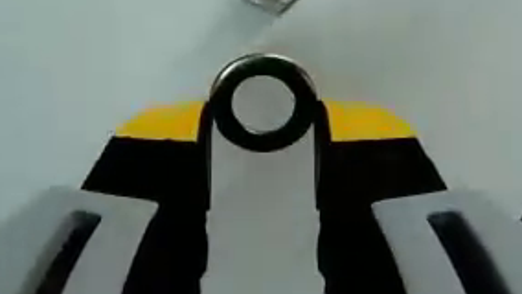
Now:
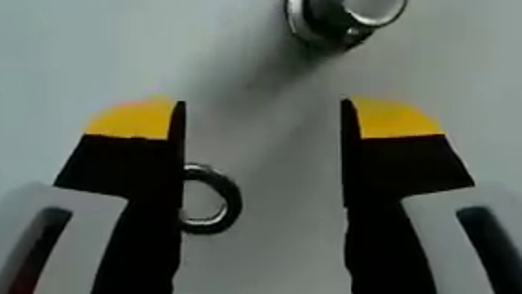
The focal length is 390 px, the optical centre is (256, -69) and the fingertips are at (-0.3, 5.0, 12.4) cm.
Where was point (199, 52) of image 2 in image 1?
[181, 52]
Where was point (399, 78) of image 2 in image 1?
[366, 78]
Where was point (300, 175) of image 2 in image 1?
[274, 170]
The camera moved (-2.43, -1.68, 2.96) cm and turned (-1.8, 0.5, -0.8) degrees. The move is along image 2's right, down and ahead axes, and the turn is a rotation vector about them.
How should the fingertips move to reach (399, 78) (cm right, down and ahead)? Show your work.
In image 1: (366, 78)
Lens distortion: too large to triangulate
Estimated depth ≈ 14.4 cm
Right of the camera ≈ 5.8 cm
Down from the camera ≈ 6.0 cm
Offset = (right, down, depth) - fingertips = (5.8, 6.0, 14.4) - (-0.3, 5.0, 12.4) = (6.1, 1.0, 2.0) cm
Between the fingers? no
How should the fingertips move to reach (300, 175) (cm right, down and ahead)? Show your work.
In image 1: (274, 170)
Lens distortion: too large to triangulate
Estimated depth ≈ 13.6 cm
Right of the camera ≈ 1.8 cm
Down from the camera ≈ 9.9 cm
Offset = (right, down, depth) - fingertips = (1.8, 9.9, 13.6) - (-0.3, 5.0, 12.4) = (2.1, 4.9, 1.2) cm
Between the fingers? no
